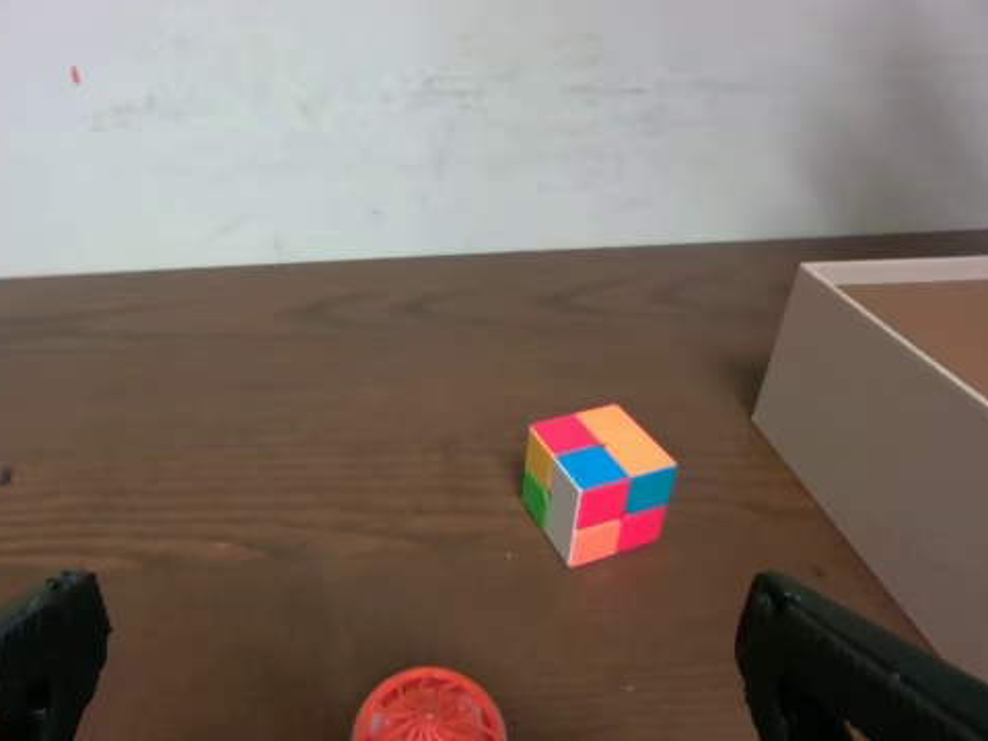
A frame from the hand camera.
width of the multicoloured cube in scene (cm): 7.3
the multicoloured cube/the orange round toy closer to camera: orange round toy
